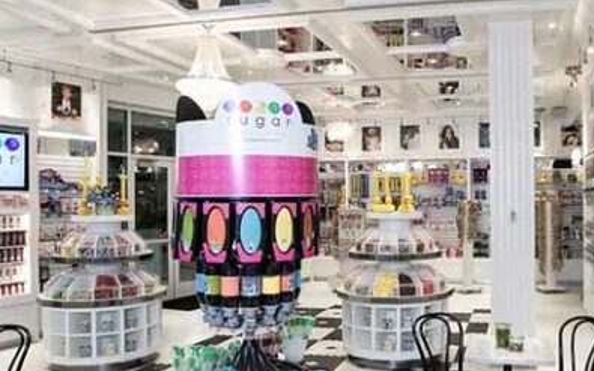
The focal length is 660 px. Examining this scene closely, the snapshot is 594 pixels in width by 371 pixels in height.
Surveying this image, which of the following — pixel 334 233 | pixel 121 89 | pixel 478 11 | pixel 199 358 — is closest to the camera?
pixel 199 358

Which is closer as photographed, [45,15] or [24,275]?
[45,15]

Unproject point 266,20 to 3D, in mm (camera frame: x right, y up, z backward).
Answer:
(-280, 1673, -7012)

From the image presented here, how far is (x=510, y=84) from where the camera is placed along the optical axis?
6.54 meters

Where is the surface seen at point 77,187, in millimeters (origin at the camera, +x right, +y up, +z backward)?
(-2977, -46, -9628)

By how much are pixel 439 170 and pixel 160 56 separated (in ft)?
21.2

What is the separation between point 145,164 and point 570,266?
26.4 feet

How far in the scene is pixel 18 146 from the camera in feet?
27.2

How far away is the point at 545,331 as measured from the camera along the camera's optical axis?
312 inches

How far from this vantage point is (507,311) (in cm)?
641

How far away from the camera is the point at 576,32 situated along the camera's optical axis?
7.38 meters

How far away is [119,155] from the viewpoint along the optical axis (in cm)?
1075

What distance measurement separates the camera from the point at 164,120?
11.8m

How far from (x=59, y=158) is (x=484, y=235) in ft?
25.4

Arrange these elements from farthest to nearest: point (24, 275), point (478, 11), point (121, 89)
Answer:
point (121, 89) > point (24, 275) > point (478, 11)

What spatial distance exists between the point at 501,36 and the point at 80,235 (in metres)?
4.77

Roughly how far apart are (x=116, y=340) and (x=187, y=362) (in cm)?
380

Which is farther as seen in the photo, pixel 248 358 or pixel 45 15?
pixel 45 15

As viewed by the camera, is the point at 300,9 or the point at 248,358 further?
the point at 300,9

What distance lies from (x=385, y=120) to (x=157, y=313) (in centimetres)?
809

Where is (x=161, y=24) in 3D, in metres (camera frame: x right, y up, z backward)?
(-1.36, 1.65, -7.26)

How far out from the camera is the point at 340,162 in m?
14.3

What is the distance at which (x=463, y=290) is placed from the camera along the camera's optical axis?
11851 millimetres
